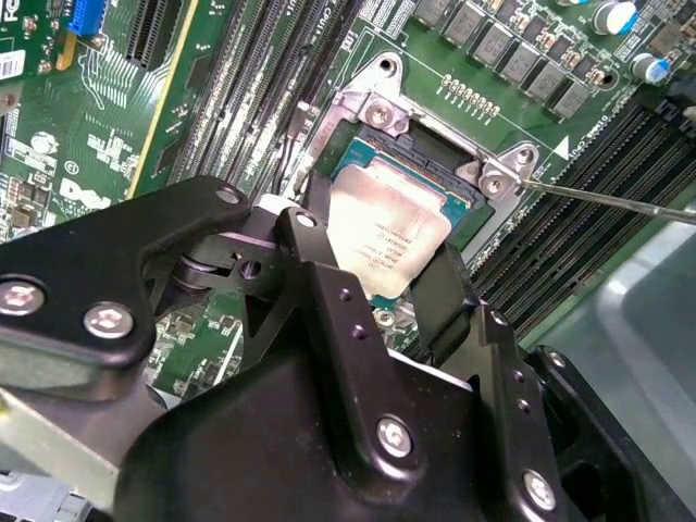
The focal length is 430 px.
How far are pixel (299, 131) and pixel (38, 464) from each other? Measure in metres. ~0.115 m
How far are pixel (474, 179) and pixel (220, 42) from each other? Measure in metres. ~0.094 m
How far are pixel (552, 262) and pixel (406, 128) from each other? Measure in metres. ~0.080 m
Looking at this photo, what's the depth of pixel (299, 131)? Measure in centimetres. Around 14.6 cm.
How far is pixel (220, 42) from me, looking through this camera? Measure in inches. I'd say 5.2 in.
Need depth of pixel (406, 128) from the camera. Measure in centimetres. The depth is 14.3 cm.
